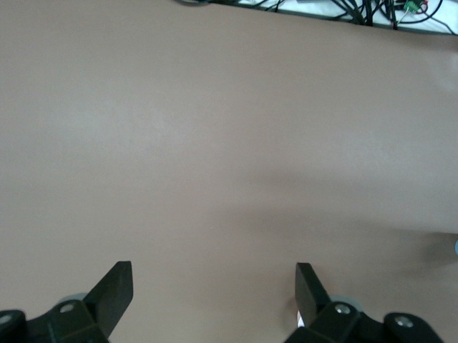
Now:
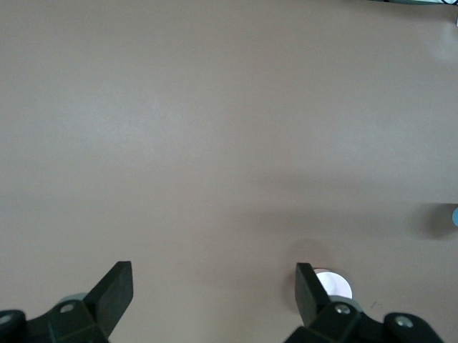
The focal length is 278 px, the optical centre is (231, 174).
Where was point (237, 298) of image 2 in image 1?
[233, 316]
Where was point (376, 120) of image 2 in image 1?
[381, 146]
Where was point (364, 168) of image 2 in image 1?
[367, 193]
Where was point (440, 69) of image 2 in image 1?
[446, 99]
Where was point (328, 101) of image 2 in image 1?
[335, 125]
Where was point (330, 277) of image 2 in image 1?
hidden
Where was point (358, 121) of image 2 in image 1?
[363, 145]
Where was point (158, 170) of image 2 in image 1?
[160, 185]
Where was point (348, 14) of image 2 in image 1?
[358, 39]
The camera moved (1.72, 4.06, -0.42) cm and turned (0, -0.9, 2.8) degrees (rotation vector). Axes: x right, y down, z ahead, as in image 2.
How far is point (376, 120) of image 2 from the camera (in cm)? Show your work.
Match in image 1: (381, 146)
Lens distortion: small
Without the rotation = (381, 146) rotated by (0, 0.9, -2.8) degrees = (385, 138)
Disparity in y = 138 - 120 = 18 px
Pixels from centre = 138 - 174 = -36 px
Depth = (focal length × move down - pixels from centre × move ahead) / disparity = (278 × 4.06 - (-36) × (-0.42)) / 18 = (1128.68 - 15.12) / 18 = 1113.56 / 18 = 61.9 cm
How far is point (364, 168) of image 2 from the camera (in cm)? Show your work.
Match in image 1: (367, 193)
Lens distortion: small
Without the rotation = (367, 193) rotated by (0, 0.9, -2.8) degrees = (373, 186)
Disparity in y = 186 - 168 = 18 px
Pixels from centre = 186 - 174 = 12 px
Depth = (focal length × move down - pixels from centre × move ahead) / disparity = (278 × 4.06 - 12 × (-0.42)) / 18 = (1128.68 - (-5.04)) / 18 = 1133.72 / 18 = 63.0 cm
